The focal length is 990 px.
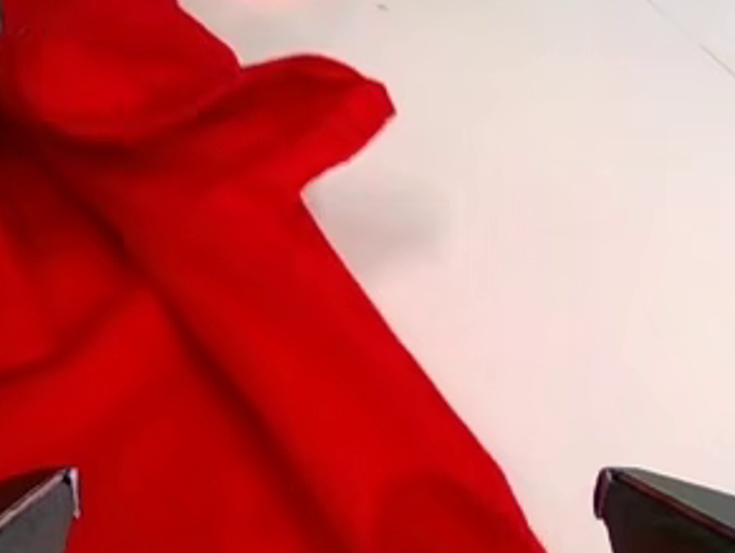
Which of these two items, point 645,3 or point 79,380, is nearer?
point 79,380

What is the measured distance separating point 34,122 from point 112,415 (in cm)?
8.0

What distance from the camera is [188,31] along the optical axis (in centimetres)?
28.7

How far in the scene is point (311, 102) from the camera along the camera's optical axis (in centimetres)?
25.8

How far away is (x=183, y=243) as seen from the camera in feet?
0.786

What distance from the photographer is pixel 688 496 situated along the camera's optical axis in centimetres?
8.9

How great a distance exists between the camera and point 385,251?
283 mm

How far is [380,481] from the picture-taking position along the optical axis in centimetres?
22.2

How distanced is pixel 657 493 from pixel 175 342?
0.158 m

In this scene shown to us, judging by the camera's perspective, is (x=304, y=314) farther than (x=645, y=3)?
No

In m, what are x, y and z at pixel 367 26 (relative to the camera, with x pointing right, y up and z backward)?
(-0.001, 0.088, -0.367)

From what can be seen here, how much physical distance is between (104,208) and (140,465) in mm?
69

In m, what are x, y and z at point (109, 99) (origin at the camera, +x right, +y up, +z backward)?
(-0.065, 0.044, -0.252)

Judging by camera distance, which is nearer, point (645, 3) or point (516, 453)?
point (516, 453)

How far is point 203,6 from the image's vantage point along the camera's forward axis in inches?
13.74

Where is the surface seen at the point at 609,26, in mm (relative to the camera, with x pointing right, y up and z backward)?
(93, 95, -406)

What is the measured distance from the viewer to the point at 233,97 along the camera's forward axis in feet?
0.833

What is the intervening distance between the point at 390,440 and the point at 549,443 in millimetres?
46

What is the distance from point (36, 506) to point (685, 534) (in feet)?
0.187

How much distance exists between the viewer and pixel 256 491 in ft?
0.703

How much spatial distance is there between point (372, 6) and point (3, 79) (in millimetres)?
164
